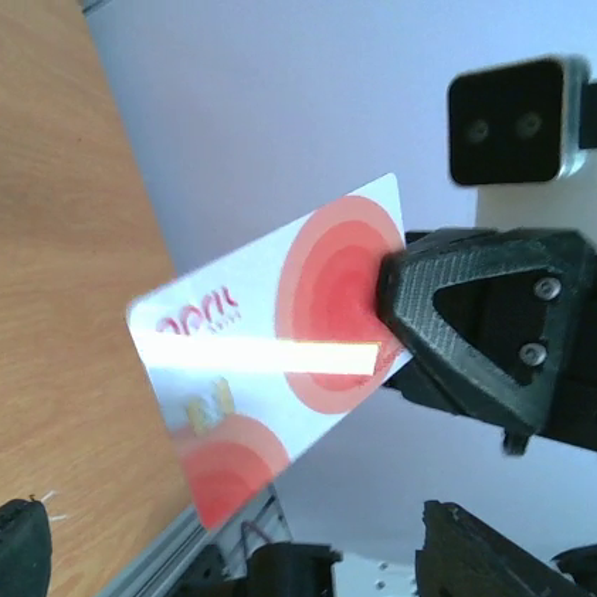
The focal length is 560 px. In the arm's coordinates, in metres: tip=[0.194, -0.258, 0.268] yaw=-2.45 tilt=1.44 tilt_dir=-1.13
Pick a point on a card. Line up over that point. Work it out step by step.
Card: pixel (277, 356)
Going straight down, the gripper lands: left of the image
Offset right in the image ≈ 0.001 m
Offset up in the image ≈ 0.039 m
Image right, in the arm's axes = (cos(yaw), sin(yaw)) = (cos(-2.45), sin(-2.45)) = (-0.770, -0.638)
Image up, in the arm's axes = (-sin(yaw), cos(yaw)) = (0.638, -0.770)
Move = offset right × image right + offset up × image up = 0.001 × (-0.770, -0.638) + 0.039 × (0.638, -0.770) = (0.024, -0.031) m
Target = tip + move = (0.194, -0.258) + (0.024, -0.031) = (0.218, -0.289) m
Distance to move = √(0.024² + (-0.031)²) = 0.039 m
Lined up to begin with (within 0.02 m)? 0.039 ≥ 0.02, so no
